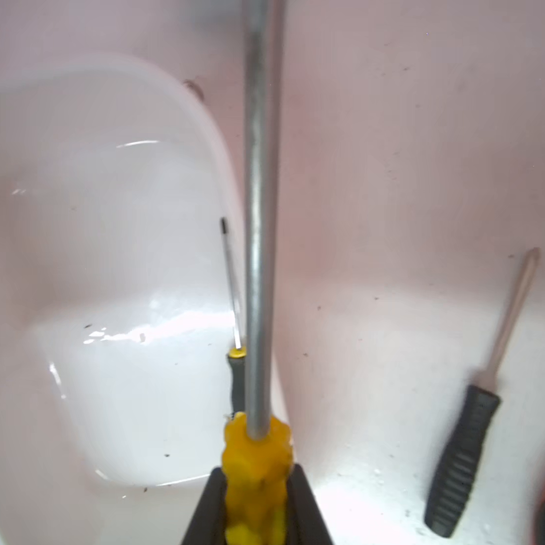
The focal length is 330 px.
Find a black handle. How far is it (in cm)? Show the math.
Position in the image: (456, 472)
Edge pixels: (435, 533), (485, 389)
Span in pixels = sqrt((485 - 435)^2 + (533 - 389)^2) = 152 px
Physical span ≈ 7.3 cm
Distance from the camera = focal length * physical span / span in pixels = 330 * 7.3 / 152 = 15.8 cm
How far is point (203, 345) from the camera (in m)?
0.218
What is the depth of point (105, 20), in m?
0.321
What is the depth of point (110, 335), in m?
0.217
